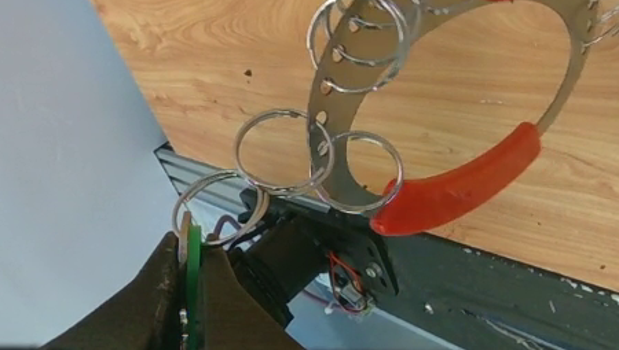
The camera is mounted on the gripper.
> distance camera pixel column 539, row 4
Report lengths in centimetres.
Approximately 27.2 centimetres
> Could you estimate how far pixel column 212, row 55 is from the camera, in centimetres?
Approximately 51.2 centimetres
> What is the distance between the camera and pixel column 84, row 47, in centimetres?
Approximately 69.9 centimetres
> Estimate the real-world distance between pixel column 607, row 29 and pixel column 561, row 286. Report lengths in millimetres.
Approximately 174 millimetres
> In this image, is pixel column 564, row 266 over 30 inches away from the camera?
No
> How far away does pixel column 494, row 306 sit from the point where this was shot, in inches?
Approximately 17.3 inches
